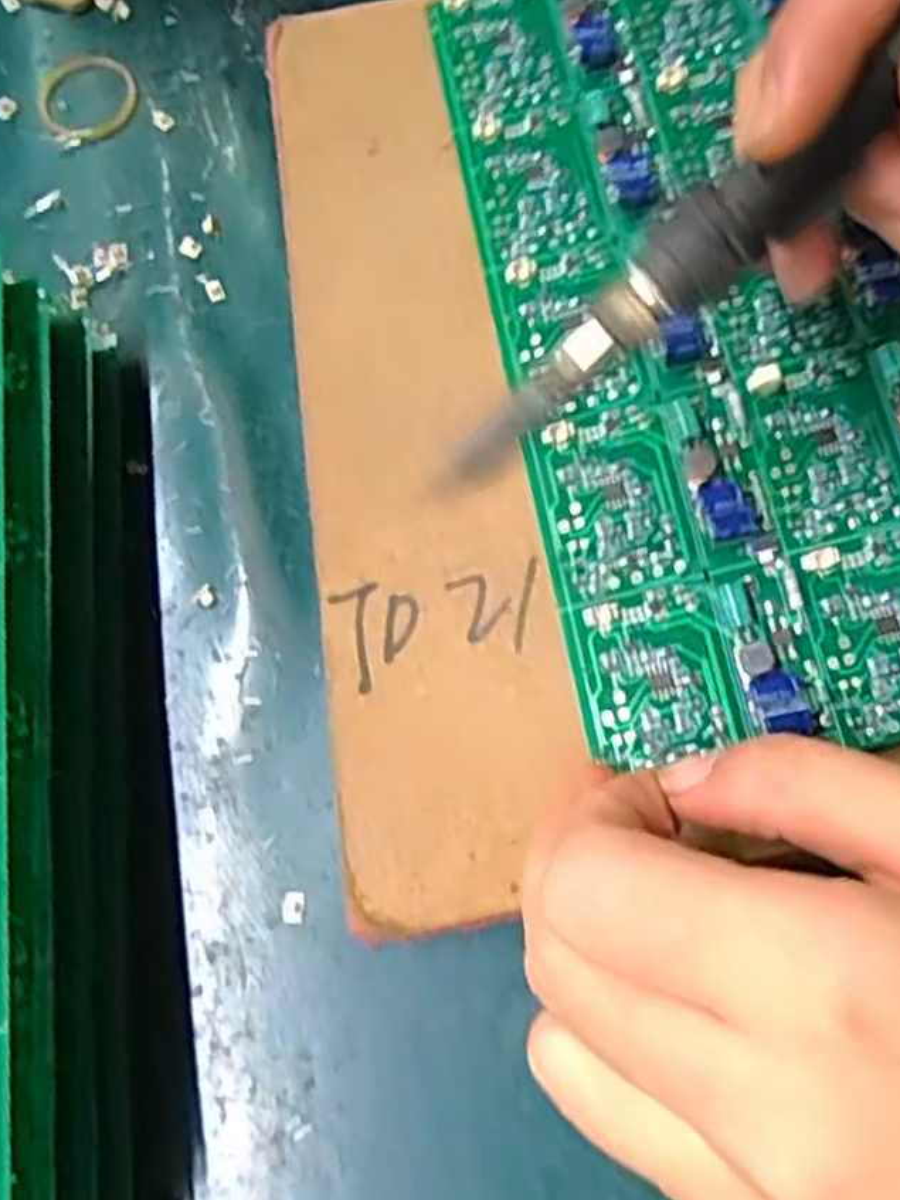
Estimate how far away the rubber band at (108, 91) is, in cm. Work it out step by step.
Endpoints: (37, 101), (140, 101)
Real span ≈ 3.3 cm
Span in pixels = 140 - 37 = 103 px
Focal length ≈ 1000 px
Depth = focal length * real span / span in pixels = 1000 * 3.3 / 103 = 32.0 cm
